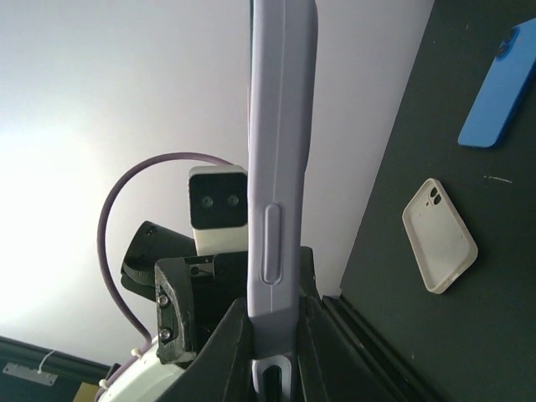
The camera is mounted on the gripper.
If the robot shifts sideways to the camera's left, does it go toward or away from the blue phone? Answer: away from
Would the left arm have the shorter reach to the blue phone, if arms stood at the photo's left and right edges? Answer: no
